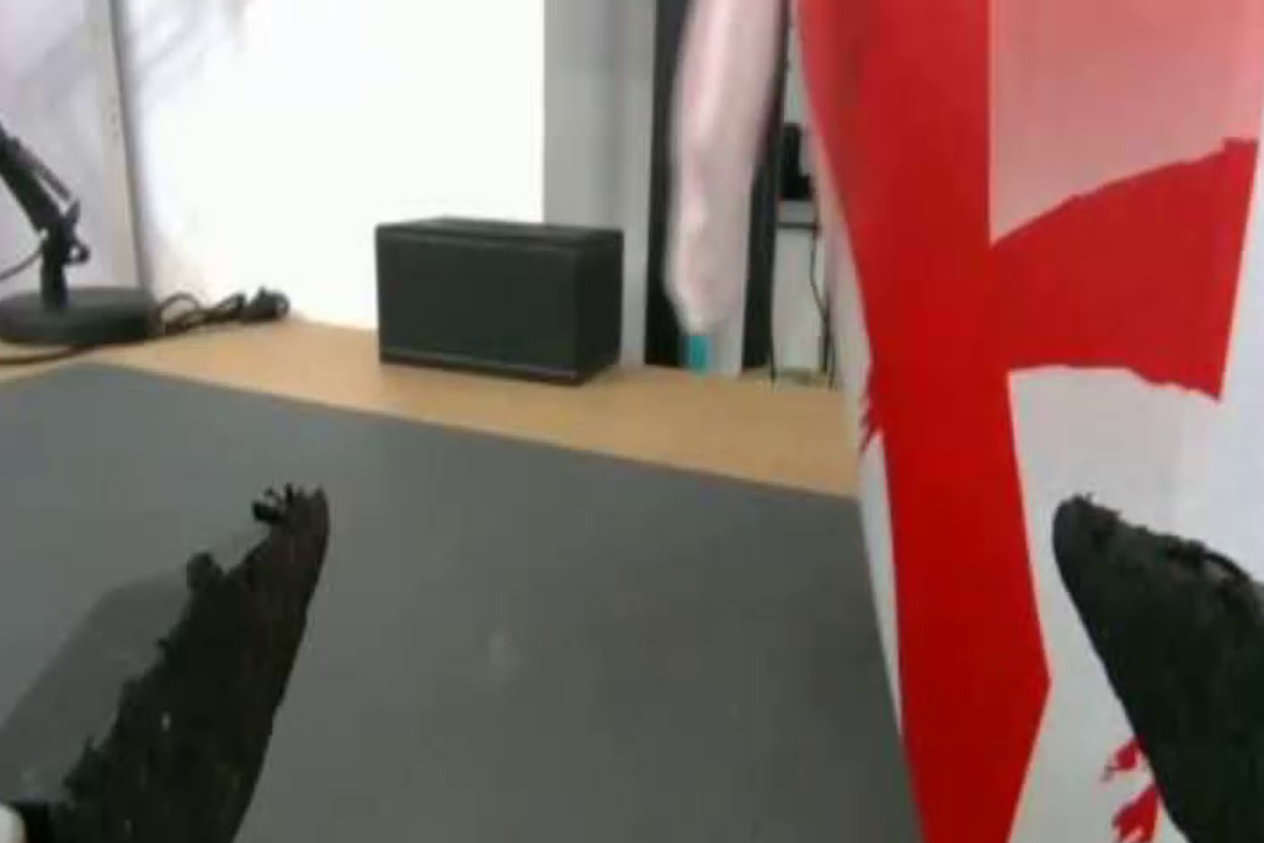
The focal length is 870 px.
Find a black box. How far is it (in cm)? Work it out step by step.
Location: (486, 296)
Edge pixels: (379, 291), (622, 308)
Size in the image = sqrt((622 - 379)^2 + (308 - 291)^2) = 244 px
Real size: about 22.3 cm
Depth = focal length * real size / size in the image = 870 * 22.3 / 244 = 79.5 cm
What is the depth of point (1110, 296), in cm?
17.0
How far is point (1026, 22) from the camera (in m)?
0.17
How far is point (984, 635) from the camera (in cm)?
19.0
